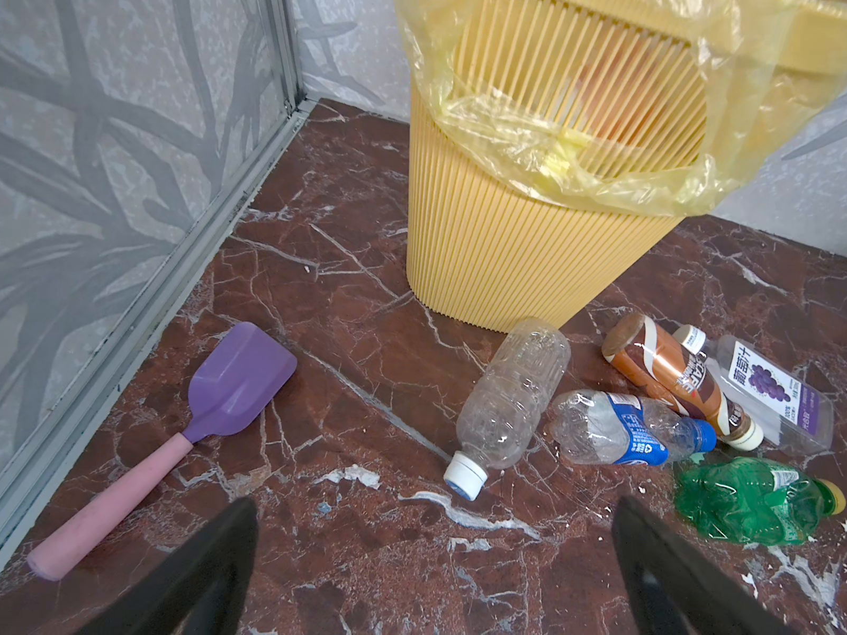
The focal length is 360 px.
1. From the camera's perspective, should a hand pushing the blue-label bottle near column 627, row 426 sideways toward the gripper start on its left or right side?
Right.
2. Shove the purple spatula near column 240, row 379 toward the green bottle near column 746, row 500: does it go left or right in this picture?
Right.
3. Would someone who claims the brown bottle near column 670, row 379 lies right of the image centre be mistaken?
No.
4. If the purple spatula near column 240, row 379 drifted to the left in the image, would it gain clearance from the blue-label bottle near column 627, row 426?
Yes.
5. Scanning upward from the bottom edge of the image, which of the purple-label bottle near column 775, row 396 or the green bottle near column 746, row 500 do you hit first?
The green bottle.
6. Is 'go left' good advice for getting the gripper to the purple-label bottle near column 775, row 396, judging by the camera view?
No.
